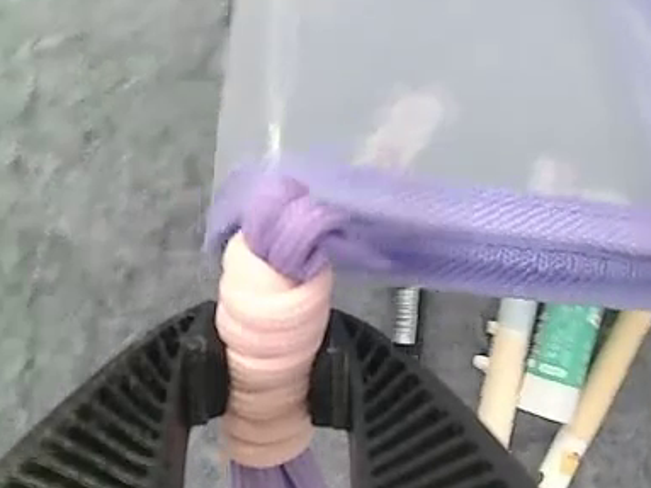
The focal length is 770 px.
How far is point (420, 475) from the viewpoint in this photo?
0.097 metres

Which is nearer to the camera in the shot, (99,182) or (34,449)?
(34,449)

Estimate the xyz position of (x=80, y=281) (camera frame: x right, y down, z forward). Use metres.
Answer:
(-0.089, 0.014, 0.279)

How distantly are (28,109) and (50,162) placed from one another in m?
0.022

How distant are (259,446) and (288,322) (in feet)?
0.081

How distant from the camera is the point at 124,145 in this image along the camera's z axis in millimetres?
282

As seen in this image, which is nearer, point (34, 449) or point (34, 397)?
point (34, 449)

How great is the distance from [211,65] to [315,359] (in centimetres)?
18.3

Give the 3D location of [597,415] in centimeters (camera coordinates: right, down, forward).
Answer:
(9.6, 6.0, 28.1)

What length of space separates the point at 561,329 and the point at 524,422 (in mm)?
37

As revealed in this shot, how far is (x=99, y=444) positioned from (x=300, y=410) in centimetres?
4.2

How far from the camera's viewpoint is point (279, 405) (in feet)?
0.420

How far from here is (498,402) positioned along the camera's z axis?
274 millimetres

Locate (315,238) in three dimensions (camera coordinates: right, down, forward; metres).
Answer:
(-0.002, -0.001, 0.121)

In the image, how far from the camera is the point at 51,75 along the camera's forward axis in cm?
28.2

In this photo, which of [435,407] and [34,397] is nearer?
[435,407]

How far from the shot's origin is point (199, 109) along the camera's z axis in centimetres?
28.4

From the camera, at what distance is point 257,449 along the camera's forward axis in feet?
0.435

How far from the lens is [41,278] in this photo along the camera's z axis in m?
0.278

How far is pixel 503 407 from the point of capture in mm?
273
